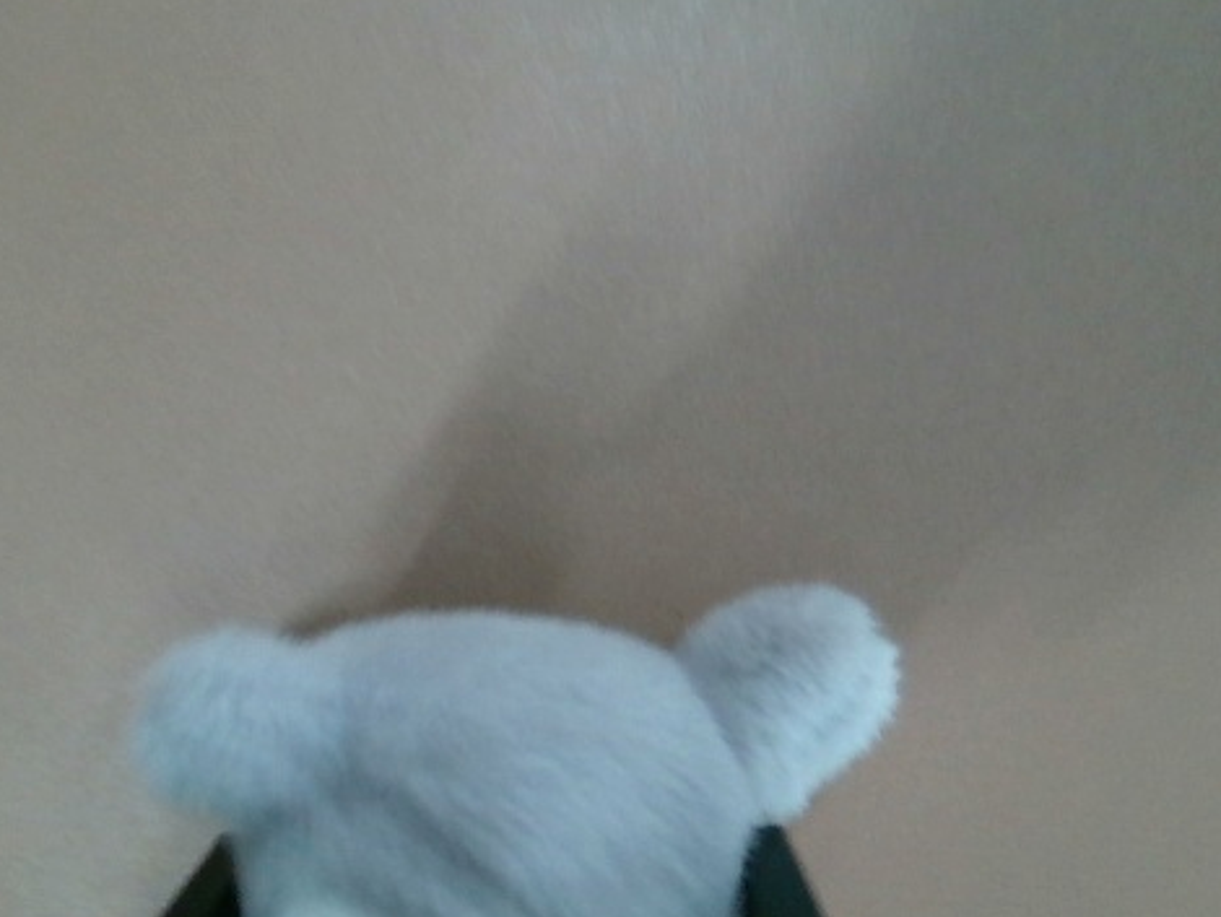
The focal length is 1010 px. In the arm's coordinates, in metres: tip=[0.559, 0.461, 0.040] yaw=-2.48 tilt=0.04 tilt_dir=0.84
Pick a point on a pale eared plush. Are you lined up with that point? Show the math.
Pale eared plush: at (515, 832)
Where the gripper would land: (503, 860)
Error right in the image ≈ 0.005 m
Error up in the image ≈ 0.021 m
Image right, in the arm's axes = (cos(yaw), sin(yaw)) = (cos(-2.48), sin(-2.48)) = (-0.789, -0.614)
Image up, in the arm's axes = (-sin(yaw), cos(yaw)) = (0.614, -0.789)
Move = error right * image right + error up * image up = 0.005 * (-0.789, -0.614) + 0.021 * (0.614, -0.789) = (0.009, -0.020) m
New position = tip + move = (0.559, 0.461) + (0.009, -0.020) = (0.568, 0.441) m
Distance to move = sqrt(0.009^2 + (-0.020)^2) = 0.022 m
Lined up (within 0.02 m)? 0.022 >= 0.02, so no
